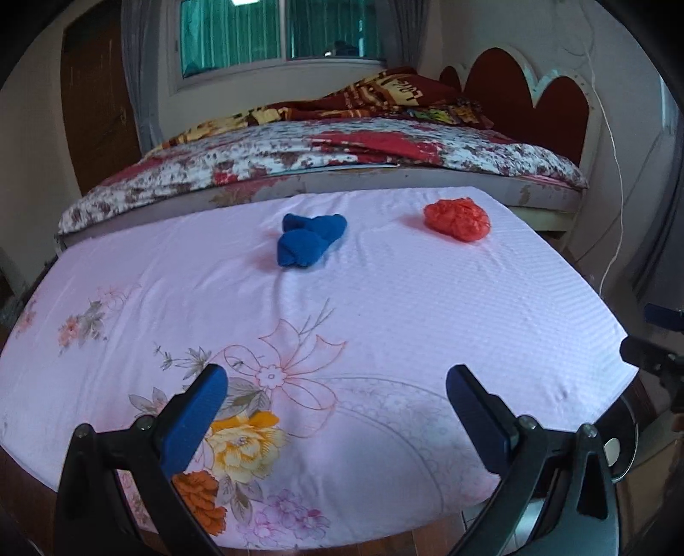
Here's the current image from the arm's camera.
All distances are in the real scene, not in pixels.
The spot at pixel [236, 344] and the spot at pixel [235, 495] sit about 14 cm from each other.
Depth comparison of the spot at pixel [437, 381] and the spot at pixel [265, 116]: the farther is the spot at pixel [265, 116].
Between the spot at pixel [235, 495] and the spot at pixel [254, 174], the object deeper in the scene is the spot at pixel [254, 174].
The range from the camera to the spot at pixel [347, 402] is 20 cm.
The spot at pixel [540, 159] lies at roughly 61 cm from the camera.
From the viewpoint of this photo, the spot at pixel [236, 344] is 24 cm away.
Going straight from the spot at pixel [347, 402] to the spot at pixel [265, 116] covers 133 cm.
